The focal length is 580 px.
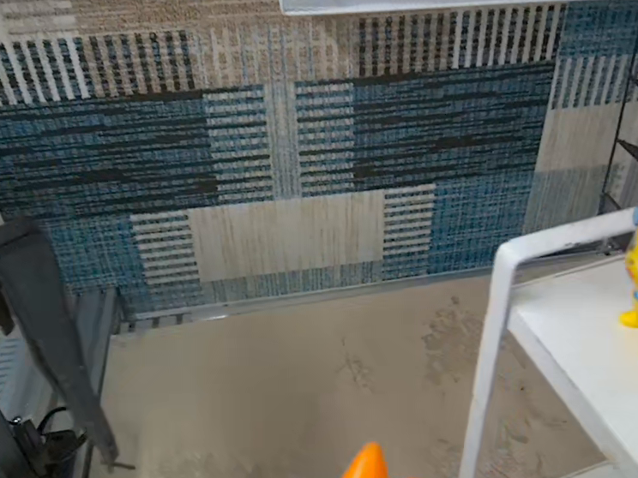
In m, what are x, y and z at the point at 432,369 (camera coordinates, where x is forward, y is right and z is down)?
(0.649, 0.131, 0.140)

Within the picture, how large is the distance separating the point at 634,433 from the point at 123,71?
599mm

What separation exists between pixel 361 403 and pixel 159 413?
0.217 m

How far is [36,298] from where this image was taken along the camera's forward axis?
0.712 ft

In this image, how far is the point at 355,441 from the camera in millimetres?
582

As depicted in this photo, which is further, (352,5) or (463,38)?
(463,38)

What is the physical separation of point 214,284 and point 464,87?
41.0 cm

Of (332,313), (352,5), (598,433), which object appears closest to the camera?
(598,433)

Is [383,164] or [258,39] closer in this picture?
[258,39]

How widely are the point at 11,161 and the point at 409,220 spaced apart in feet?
1.602

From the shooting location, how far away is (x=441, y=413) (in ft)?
1.977

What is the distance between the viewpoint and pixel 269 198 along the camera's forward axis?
75.1 centimetres

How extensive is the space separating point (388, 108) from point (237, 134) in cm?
18.2

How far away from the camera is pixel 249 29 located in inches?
25.06

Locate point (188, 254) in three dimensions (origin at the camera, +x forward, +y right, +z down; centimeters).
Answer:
(78.0, -17.0, 2.1)

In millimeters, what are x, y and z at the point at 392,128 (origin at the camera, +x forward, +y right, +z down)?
(720, 93, -127)

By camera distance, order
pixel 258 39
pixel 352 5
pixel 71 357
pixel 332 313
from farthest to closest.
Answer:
pixel 332 313 > pixel 258 39 > pixel 352 5 > pixel 71 357

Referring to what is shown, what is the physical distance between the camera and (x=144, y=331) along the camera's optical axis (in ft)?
2.383

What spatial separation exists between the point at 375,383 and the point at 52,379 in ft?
1.530

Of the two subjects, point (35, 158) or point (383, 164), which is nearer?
point (35, 158)

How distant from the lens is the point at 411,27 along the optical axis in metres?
0.658

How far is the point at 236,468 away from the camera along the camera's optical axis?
1.861 ft

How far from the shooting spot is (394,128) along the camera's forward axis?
720mm
